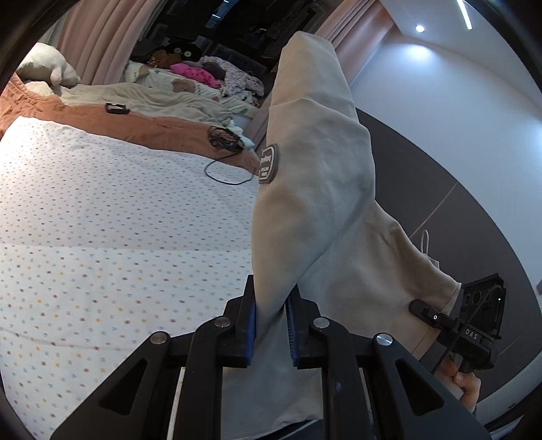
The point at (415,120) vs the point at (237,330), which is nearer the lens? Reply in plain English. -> Of the point at (415,120) and the point at (237,330), the lower depth value goes to the point at (237,330).
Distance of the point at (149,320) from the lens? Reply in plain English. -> The point at (149,320) appears at a camera distance of 27.3 centimeters.
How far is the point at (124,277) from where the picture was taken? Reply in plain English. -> The estimated depth of the point at (124,277) from the camera is 29.7 centimeters.
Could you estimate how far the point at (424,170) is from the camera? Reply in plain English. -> The distance from the camera to the point at (424,170) is 108.7 centimeters.
